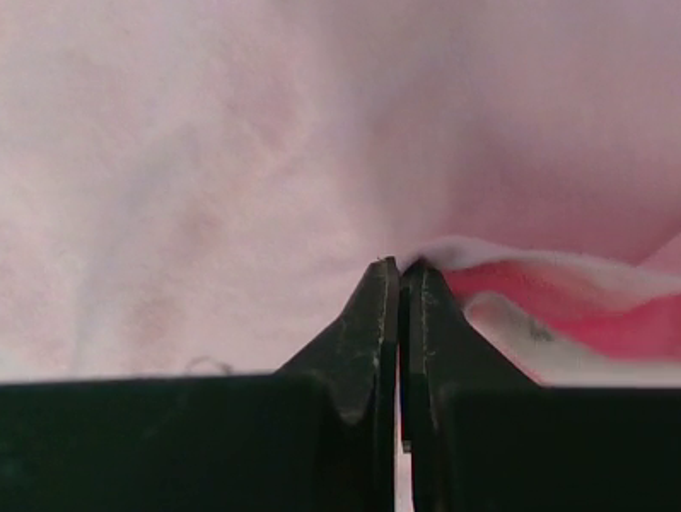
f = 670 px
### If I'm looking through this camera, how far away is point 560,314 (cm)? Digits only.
16.4

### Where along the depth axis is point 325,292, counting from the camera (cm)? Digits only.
19.2

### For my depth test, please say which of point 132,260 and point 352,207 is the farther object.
point 132,260

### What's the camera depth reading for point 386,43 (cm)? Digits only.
15.8

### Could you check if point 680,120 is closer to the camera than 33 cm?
Yes.

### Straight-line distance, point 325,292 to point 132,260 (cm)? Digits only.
6.2

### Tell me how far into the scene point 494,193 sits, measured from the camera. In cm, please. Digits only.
16.5

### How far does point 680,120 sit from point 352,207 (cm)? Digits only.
8.4

